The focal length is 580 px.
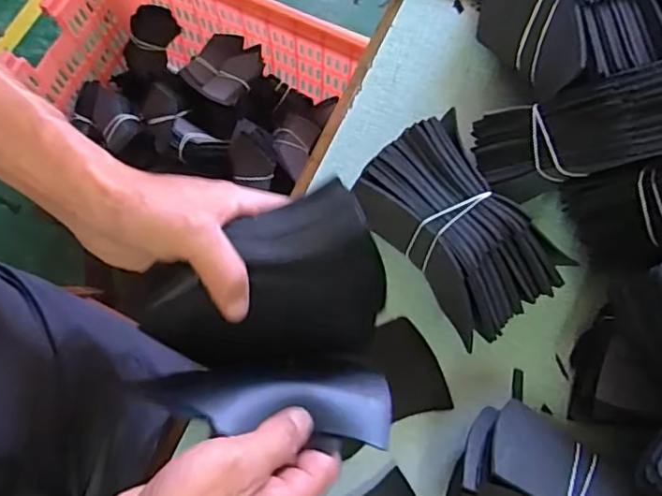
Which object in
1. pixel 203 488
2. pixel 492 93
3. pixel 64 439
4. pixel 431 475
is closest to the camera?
pixel 203 488

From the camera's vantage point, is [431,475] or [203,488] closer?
[203,488]

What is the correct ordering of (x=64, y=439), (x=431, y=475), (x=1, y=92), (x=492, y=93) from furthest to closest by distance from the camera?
(x=492, y=93) → (x=431, y=475) → (x=64, y=439) → (x=1, y=92)

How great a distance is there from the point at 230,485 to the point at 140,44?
1.084 m

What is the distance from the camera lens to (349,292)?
13.72 inches

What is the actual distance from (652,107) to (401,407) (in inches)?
10.26

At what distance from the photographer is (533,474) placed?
0.354m

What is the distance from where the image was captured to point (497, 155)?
410mm

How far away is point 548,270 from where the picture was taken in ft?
1.303

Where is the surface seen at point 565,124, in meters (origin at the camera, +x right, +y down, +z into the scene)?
(0.155, -0.082, 0.391)

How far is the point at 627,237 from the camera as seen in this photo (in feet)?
1.397

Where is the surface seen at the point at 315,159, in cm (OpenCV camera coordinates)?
(-1.4, -7.4, 48.9)

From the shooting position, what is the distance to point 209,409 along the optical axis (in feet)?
1.030

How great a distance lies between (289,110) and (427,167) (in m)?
0.780

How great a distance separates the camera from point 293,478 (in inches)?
11.95

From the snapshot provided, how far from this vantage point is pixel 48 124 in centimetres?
31.5

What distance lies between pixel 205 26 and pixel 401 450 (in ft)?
3.281

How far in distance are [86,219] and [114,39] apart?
3.287 feet

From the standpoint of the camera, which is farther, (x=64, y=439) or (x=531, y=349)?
(x=531, y=349)

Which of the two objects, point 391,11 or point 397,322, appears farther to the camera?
point 391,11

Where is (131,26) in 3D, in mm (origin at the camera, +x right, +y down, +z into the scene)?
(-401, -445, 1153)

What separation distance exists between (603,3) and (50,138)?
0.359m

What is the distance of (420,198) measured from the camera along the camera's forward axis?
0.392 m
